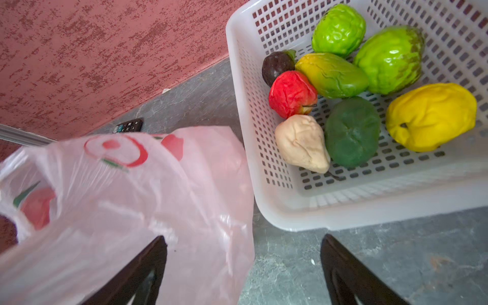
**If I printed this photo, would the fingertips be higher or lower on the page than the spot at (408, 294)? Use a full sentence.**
The fingertips are higher in the photo.

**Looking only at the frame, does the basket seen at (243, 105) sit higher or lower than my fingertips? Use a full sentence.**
In the frame, the basket seen at (243, 105) appears higher than the fingertips.

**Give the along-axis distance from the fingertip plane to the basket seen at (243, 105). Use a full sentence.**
Ignoring sideways offset, the basket seen at (243, 105) is ahead of the fingertips along the approach axis by 172 mm.

